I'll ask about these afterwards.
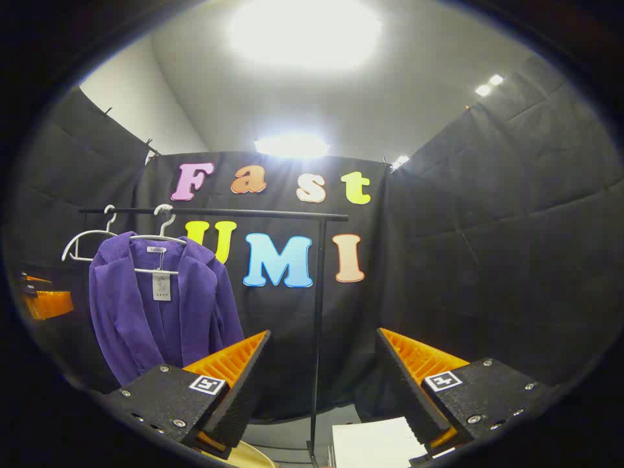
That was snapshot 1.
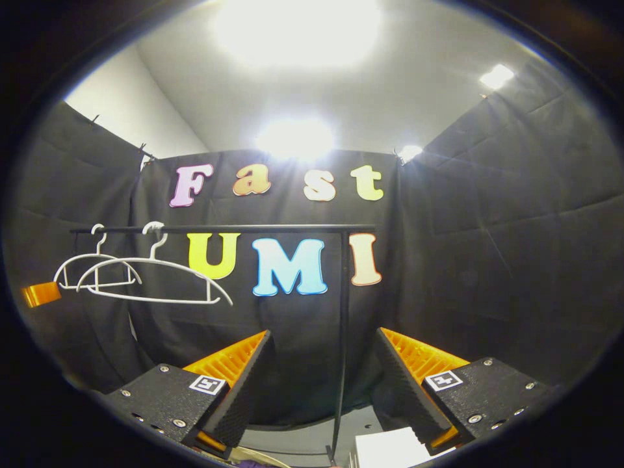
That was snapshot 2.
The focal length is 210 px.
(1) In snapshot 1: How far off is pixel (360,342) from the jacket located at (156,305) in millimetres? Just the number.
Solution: 1012
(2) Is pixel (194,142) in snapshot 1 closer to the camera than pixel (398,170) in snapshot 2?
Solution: no
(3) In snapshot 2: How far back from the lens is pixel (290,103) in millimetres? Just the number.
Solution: 2041
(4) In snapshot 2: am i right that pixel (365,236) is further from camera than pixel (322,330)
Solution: yes
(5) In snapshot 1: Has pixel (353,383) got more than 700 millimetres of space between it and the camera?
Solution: yes
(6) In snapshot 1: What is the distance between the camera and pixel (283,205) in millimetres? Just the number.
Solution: 1194
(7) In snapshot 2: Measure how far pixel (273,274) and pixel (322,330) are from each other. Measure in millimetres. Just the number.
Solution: 383
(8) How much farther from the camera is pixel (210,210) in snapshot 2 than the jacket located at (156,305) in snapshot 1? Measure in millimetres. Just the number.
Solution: 690
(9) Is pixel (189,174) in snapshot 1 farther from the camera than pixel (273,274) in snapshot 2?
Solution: yes
